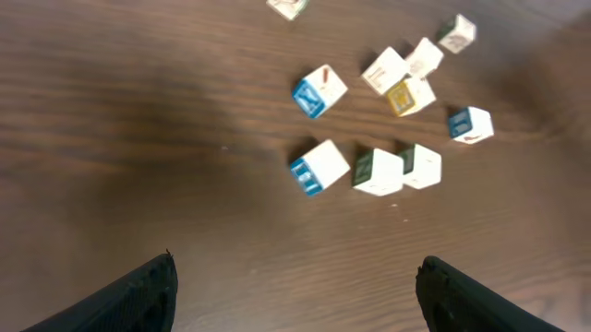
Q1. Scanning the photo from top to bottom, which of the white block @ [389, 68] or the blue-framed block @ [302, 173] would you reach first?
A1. The white block.

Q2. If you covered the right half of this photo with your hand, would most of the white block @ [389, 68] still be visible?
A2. No.

